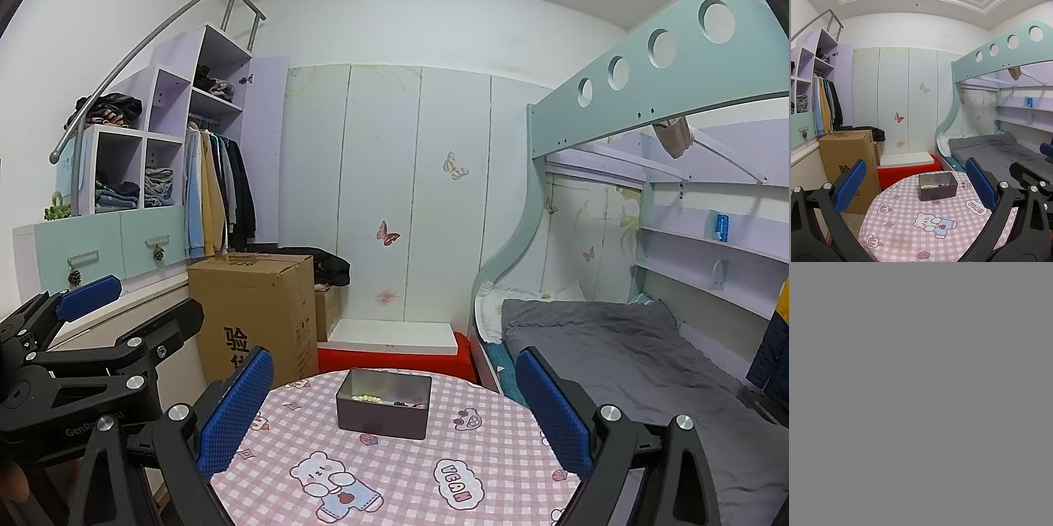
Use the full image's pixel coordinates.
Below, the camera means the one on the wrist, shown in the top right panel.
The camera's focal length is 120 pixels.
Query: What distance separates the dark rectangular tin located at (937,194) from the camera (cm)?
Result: 42
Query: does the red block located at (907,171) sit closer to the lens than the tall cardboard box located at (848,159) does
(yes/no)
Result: no
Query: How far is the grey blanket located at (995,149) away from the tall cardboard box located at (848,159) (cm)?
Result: 155
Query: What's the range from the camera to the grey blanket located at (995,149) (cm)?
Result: 132
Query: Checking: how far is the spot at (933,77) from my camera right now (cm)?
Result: 157
